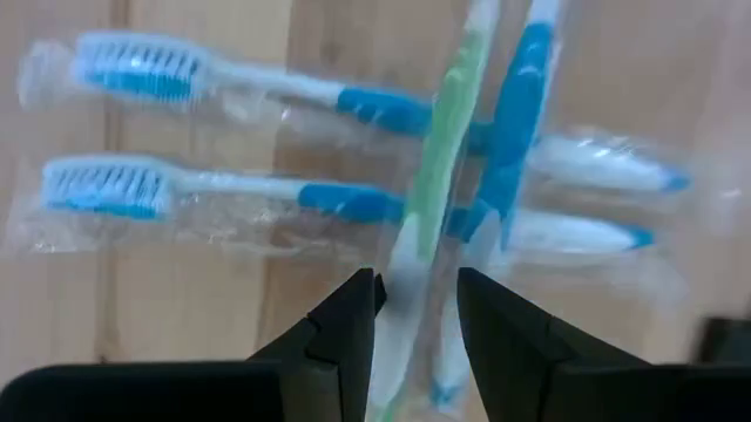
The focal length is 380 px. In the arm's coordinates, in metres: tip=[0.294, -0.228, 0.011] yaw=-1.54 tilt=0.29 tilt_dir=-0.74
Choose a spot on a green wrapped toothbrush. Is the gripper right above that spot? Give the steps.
Green wrapped toothbrush: pixel (437, 186)
Spot straight below the gripper: (411, 278)
Gap right in the picture ≈ 0.007 m
Gap up in the picture ≈ 0.027 m
Picture right, in the arm's axes = (cos(yaw), sin(yaw)) = (cos(-1.54), sin(-1.54)) = (0.031, -1.000)
Picture up, in the arm's axes = (-sin(yaw), cos(yaw)) = (1.000, 0.031)
Move = gap right × picture right + gap up × picture up = 0.007 × (0.031, -1.000) + 0.027 × (1.000, 0.031) = (0.027, -0.006) m
Target = tip + move = (0.294, -0.228) + (0.027, -0.006) = (0.321, -0.234) m
Distance to move = √(0.027² + (-0.006)²) = 0.028 m
Lined up (within 0.02 m)? 0.028 ≥ 0.02, so no
